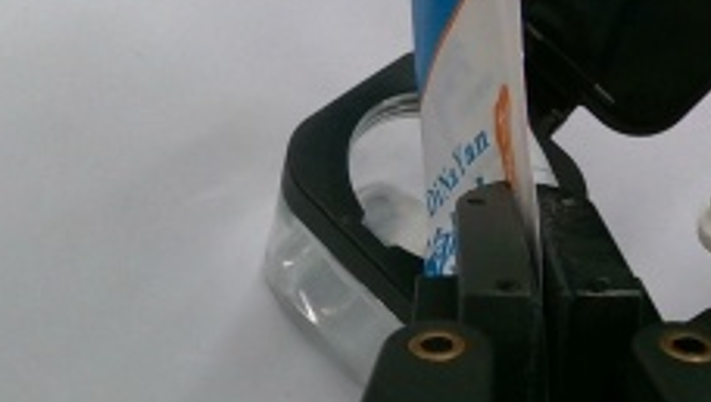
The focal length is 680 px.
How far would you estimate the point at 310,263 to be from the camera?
20.1 cm

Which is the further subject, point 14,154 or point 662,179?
point 662,179

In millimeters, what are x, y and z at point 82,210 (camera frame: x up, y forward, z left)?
(-4, 251, 94)

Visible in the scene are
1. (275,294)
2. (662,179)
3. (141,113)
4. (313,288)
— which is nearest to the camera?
(313,288)

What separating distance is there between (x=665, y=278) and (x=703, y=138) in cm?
9.5

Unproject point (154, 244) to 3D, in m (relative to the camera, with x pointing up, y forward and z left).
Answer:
(-0.016, 0.250, 0.070)

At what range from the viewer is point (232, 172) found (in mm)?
270

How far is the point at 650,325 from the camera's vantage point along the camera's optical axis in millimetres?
76

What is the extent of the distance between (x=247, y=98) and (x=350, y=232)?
132mm

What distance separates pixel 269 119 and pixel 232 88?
21 mm

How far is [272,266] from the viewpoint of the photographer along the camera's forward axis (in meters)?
0.234

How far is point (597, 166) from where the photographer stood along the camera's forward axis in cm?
31.0

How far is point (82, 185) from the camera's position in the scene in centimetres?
25.6

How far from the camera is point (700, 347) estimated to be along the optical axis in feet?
0.226

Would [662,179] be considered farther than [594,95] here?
Yes

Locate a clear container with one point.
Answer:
(328, 266)

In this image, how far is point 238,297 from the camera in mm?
246

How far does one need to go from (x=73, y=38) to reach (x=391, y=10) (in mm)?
137
